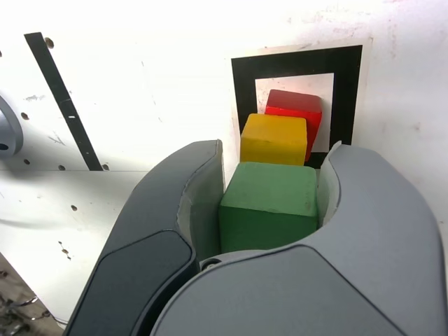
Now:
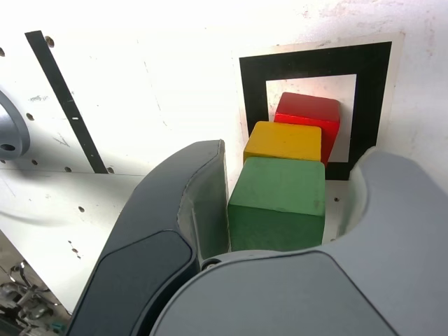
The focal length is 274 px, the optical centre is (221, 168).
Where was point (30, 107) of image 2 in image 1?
[25, 106]
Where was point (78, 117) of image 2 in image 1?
[75, 116]
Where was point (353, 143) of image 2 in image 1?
[332, 135]
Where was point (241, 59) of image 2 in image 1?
[232, 59]
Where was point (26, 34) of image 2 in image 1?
[26, 36]
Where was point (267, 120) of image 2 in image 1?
[257, 113]
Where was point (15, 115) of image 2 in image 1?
[9, 114]
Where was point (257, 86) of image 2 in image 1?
[247, 84]
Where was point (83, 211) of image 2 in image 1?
[76, 209]
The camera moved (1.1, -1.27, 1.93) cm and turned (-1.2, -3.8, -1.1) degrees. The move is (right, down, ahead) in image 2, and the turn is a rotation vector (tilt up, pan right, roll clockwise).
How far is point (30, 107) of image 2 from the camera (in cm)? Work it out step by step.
Same point in image 1: (25, 106)
Lens distortion: small
Corrected for the turn = (25, 106) rotated by (1.2, 3.8, 1.1) degrees = (52, 99)
Disparity in x = 52 - 30 = 22 px
Pixels from centre = 52 - 221 = -169 px
Depth = (focal length · move right - pixels from centre · move ahead) / disparity = (274 · 1.1 - (-169) · 1.93) / 22 = (301.4 - (-326.17)) / 22 = 627.57 / 22 = 28.5 cm
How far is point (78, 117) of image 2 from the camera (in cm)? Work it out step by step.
Same point in image 1: (75, 116)
Lens distortion: small
Corrected for the turn = (75, 116) rotated by (1.2, 3.8, 1.1) degrees = (98, 109)
Disparity in x = 98 - 78 = 20 px
Pixels from centre = 98 - 221 = -123 px
Depth = (focal length · move right - pixels from centre · move ahead) / disparity = (274 · 1.1 - (-123) · 1.93) / 20 = (301.4 - (-237.39)) / 20 = 538.79 / 20 = 26.9 cm
